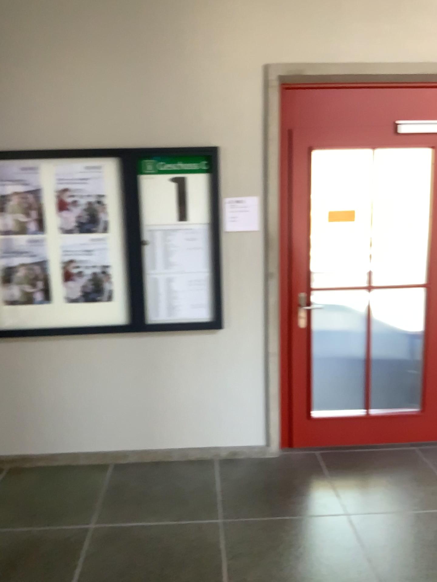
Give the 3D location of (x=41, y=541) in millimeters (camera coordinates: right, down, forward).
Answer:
(-887, 1291, 2465)

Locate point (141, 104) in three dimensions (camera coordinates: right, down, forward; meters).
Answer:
(-0.45, -1.07, 2.91)

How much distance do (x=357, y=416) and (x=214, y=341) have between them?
3.71 feet

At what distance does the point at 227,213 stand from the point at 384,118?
115cm

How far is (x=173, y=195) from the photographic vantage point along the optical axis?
3.00 m

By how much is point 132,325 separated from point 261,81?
5.53 ft

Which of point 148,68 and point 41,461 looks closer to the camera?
point 148,68

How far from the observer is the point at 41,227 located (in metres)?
2.99

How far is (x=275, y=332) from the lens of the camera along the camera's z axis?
10.5 ft

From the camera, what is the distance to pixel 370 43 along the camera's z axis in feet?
9.55

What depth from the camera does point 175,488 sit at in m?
2.89

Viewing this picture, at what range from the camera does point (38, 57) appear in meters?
2.84

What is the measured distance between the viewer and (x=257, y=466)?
3.13 meters

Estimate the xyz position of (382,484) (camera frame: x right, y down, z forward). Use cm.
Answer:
(97, 118, 288)

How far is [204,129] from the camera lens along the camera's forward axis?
2949 millimetres

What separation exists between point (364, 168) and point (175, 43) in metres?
1.37

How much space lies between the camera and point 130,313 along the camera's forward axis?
311cm

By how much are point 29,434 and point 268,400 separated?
1.58 metres

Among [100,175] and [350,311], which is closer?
[100,175]

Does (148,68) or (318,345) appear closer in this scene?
(148,68)

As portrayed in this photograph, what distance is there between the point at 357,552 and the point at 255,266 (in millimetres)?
1650
